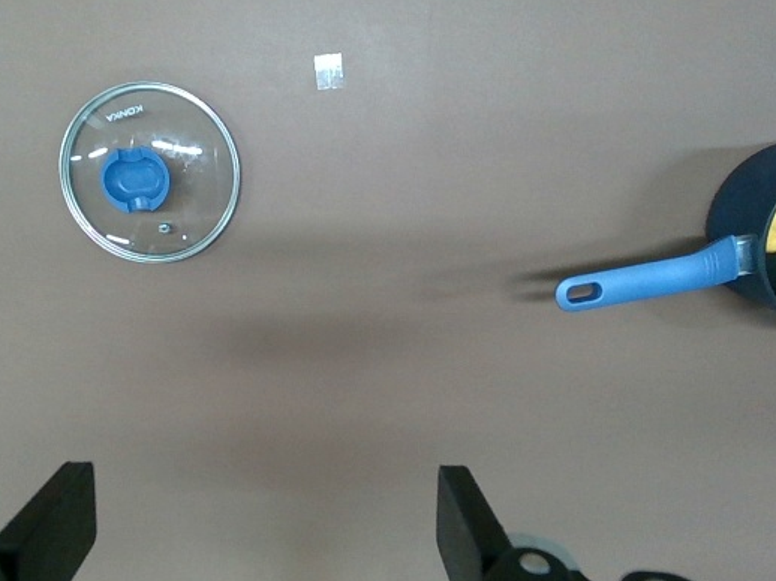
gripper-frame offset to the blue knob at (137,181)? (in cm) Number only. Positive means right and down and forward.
[-14, -10, 35]
